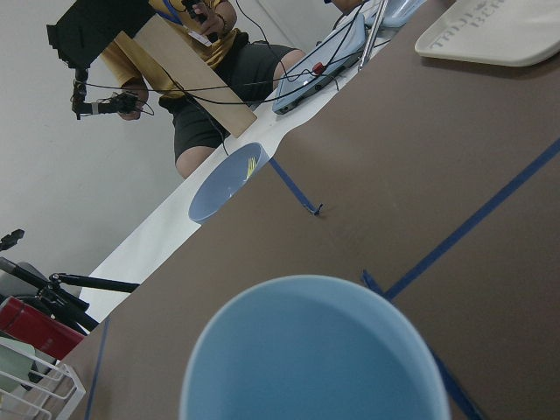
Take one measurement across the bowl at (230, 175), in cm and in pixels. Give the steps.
True span ≈ 19.5 cm
Edge pixels: (189, 217), (260, 145)
Span in pixels = √((260 - 189)² + (217 - 145)²) = 101 px
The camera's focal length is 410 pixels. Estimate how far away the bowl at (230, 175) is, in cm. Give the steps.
Depth = focal length × true span / span in pixels = 410 × 19.5 / 101 = 79.2 cm
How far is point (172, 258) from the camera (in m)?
0.686
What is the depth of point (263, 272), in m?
0.466
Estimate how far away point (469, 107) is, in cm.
40.0
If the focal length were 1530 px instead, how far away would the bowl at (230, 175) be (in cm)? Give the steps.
Depth = focal length × true span / span in pixels = 1530 × 19.5 / 101 = 295.4 cm
